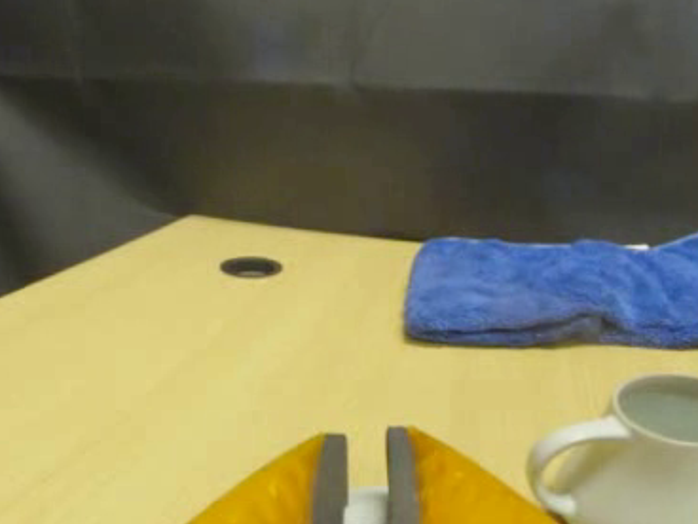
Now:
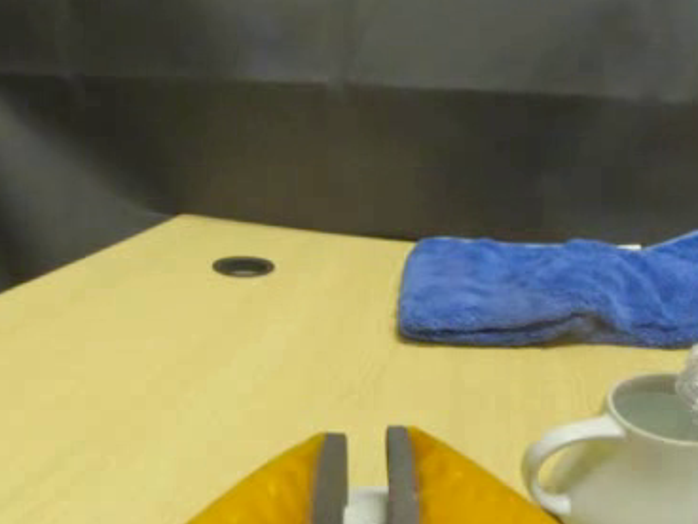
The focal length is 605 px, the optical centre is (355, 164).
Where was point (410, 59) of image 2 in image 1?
[417, 60]
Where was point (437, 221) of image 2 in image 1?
[444, 221]
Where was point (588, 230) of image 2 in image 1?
[595, 230]
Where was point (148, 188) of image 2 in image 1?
[157, 190]
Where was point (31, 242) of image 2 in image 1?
[39, 243]
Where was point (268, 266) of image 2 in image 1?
[275, 267]
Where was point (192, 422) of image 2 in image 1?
[197, 422]
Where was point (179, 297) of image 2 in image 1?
[186, 298]
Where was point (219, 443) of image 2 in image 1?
[223, 443]
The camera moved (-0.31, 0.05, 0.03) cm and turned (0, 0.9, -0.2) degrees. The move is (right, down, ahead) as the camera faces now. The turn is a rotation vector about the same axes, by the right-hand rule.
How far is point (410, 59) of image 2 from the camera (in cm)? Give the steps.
Match in image 1: (417, 60)
Lens distortion: too large to triangulate
Depth: about 62.3 cm
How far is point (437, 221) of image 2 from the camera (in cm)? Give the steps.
Match in image 1: (444, 221)
Lens distortion: too large to triangulate
Depth: about 65.7 cm
